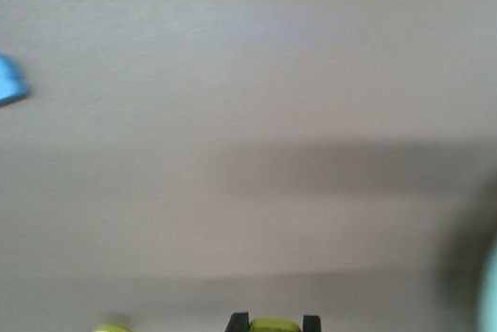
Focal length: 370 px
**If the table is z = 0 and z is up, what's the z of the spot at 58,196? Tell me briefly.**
It's 0.0 cm up.

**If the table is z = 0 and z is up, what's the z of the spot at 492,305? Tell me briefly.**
Its height is 1.6 cm.

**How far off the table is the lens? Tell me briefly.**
It's 19.9 cm up.

